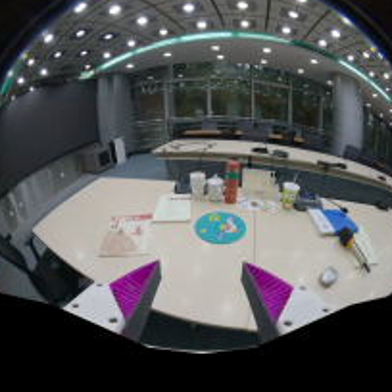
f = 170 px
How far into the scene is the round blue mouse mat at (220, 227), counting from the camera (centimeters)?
70.9 cm
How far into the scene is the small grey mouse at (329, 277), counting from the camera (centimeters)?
36.9 cm
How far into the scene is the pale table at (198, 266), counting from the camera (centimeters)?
53.3 cm
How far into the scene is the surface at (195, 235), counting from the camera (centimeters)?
67.5 cm
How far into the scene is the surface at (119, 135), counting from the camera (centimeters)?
460.0 cm
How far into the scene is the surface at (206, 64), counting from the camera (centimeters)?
411.1 cm
